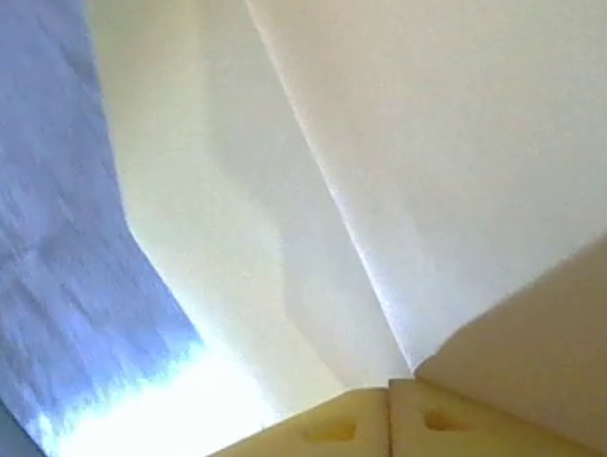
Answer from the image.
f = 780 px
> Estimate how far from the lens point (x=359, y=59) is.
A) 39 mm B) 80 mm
B
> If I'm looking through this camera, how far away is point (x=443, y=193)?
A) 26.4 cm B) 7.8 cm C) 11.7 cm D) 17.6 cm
B
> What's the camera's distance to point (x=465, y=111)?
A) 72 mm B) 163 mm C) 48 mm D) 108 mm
A
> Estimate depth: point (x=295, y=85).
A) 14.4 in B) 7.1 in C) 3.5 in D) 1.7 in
C
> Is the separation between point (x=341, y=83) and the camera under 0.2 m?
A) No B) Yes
B
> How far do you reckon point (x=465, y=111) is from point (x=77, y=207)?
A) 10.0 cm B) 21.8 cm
A
